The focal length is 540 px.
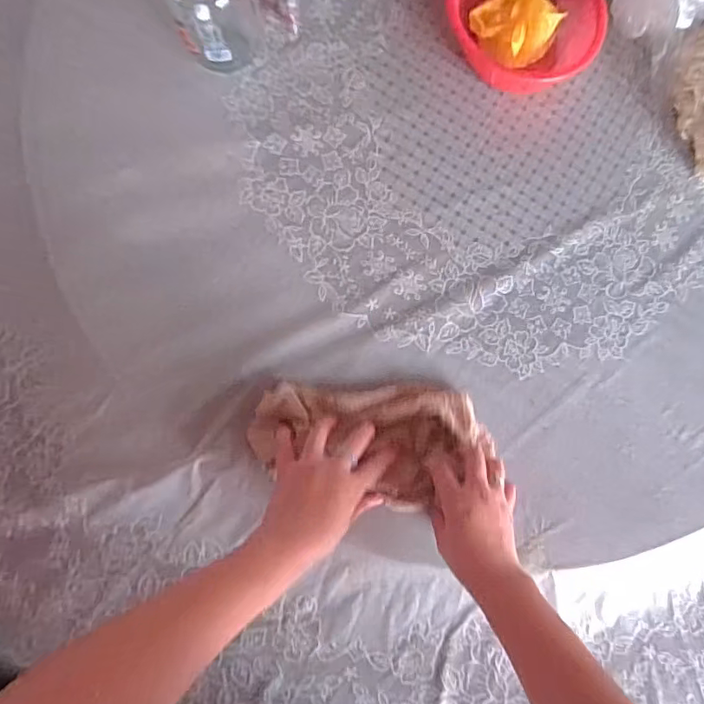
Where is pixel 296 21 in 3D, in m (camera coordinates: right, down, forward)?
(-0.052, -0.364, 0.671)

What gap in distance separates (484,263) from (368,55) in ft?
0.914

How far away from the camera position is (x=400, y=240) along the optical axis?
62.4 cm

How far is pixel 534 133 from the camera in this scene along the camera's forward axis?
2.138 feet

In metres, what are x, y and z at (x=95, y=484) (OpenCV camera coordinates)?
(-0.257, 0.141, 0.595)

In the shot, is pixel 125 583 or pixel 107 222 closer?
pixel 125 583

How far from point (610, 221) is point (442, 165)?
209 mm

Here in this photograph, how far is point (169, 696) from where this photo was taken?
1.233 ft

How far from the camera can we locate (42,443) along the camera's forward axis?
62.1 cm

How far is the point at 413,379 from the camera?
1.911 feet

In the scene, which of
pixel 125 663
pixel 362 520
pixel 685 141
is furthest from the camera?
pixel 685 141

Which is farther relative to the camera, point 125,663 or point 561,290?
point 561,290

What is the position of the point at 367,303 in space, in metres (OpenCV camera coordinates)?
(0.022, -0.050, 0.607)

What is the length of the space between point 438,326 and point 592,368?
0.603 ft

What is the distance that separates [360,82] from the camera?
2.195ft

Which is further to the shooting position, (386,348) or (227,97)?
(227,97)

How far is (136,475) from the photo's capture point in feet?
1.933

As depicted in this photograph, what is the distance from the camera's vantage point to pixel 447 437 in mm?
546

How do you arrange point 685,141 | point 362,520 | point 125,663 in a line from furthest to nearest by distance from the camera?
1. point 685,141
2. point 362,520
3. point 125,663

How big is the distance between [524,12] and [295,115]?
0.275 m

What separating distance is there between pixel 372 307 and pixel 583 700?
0.424 metres

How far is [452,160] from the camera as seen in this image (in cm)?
64.6

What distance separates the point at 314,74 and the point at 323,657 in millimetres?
650
